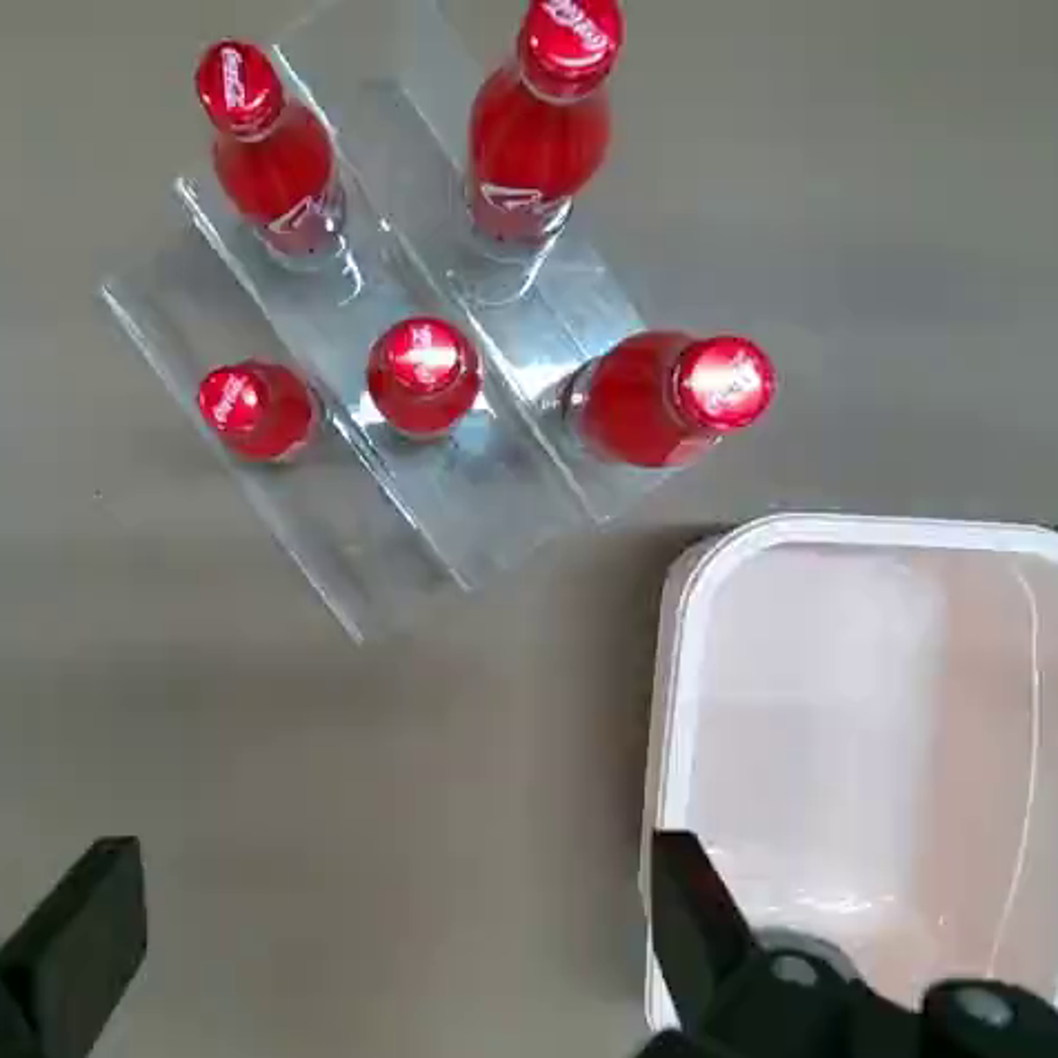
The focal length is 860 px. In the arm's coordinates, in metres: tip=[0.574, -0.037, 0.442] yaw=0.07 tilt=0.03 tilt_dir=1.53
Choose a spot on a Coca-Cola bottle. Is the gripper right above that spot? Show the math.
Coca-Cola bottle: at (541, 123)
Spot straight below the gripper: (439, 565)
Error right in the picture ≈ 0.040 m
Error up in the picture ≈ 0.179 m
Picture right, in the arm's axes = (cos(yaw), sin(yaw)) = (cos(0.07), sin(0.07)) = (0.998, 0.070)
Picture up, in the arm's axes = (-sin(yaw), cos(yaw)) = (-0.070, 0.998)
Move = error right · picture right + error up · picture up = 0.040 · (0.998, 0.070) + 0.179 · (-0.070, 0.998) = (0.027, 0.181) m
Goal = tip + move = (0.574, -0.037) + (0.027, 0.181) = (0.601, 0.144) m
Length of the move = √(0.027² + 0.181²) = 0.183 m
Lined up (within 0.02 m)? 0.183 ≥ 0.02, so no
